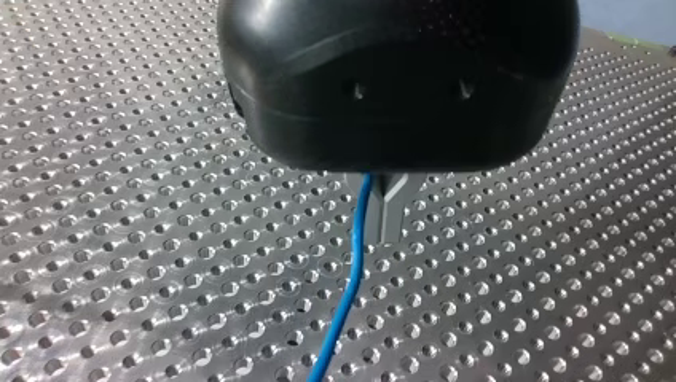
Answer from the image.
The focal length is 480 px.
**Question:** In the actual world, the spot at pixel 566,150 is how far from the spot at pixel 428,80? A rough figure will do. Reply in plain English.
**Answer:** Roughly 15 in.

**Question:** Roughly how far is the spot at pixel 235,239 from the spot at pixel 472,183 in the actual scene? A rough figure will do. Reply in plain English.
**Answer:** Roughly 7 in in a straight line.

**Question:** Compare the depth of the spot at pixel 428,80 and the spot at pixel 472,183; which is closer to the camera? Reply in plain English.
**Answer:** Looks like the spot at pixel 428,80.

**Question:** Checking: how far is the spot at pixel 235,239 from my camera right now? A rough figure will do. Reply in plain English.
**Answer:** About 11 in.

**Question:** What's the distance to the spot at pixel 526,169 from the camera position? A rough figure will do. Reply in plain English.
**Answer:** Approximately 15 in.

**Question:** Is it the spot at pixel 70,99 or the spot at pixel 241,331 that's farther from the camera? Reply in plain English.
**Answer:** Probably the spot at pixel 70,99.

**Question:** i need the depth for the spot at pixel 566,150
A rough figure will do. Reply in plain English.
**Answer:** Depth: 16 in.

